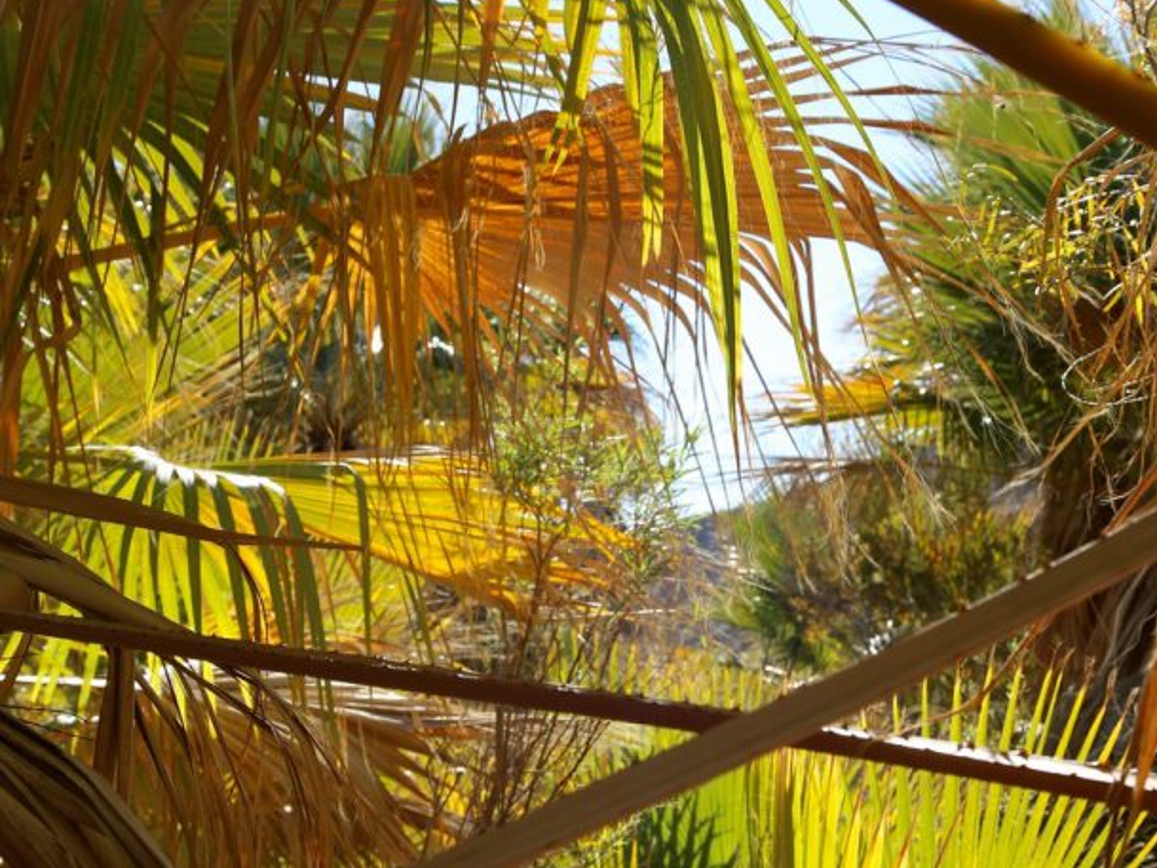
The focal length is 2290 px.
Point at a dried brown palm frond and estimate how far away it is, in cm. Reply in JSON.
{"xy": [606, 211], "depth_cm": 488.4}
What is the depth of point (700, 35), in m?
3.559
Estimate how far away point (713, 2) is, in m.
3.564
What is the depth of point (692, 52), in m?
3.537
